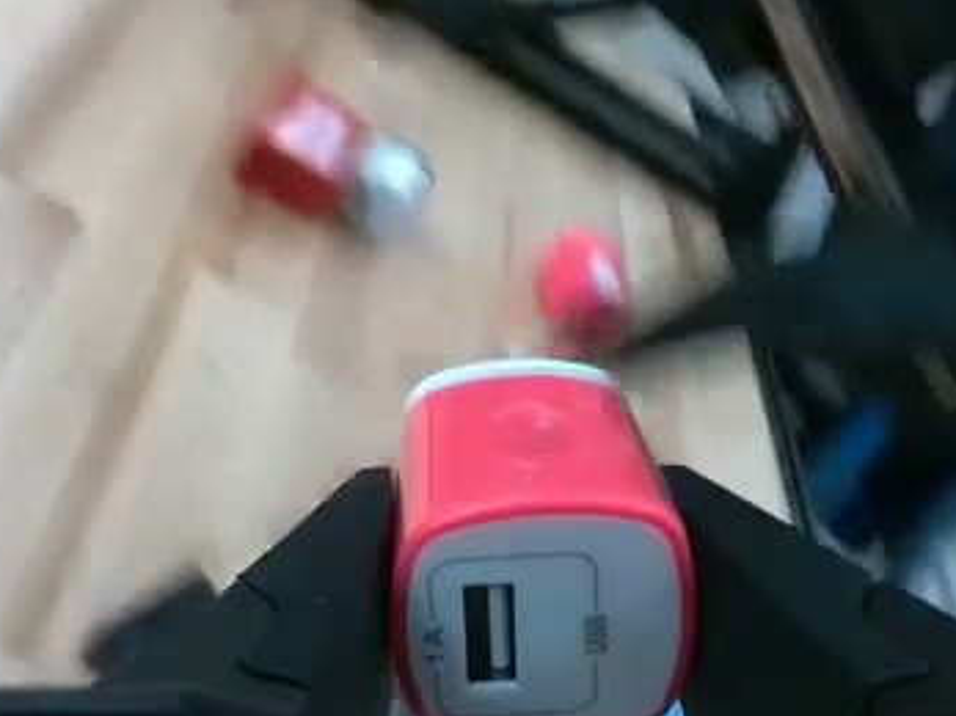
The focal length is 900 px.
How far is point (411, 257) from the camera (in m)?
0.414
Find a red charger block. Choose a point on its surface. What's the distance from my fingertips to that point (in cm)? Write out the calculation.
Where the fingertips would meet: pixel (534, 501), depth ≈ 11.0 cm
Red charger block: pixel (538, 549), depth ≈ 8.1 cm
Ahead = object depth - fingertip depth = 8.1 - 11.0 = -2.9 cm
Right of the fingertips ≈ -0.2 cm
Down from the fingertips ≈ 0.0 cm
Total distance = √(ahead² + right² + down²) = √((-2.9)² + (-0.2)² + 0.0²) = 2.9 cm
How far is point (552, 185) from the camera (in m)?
0.532
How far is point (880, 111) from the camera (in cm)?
17.5
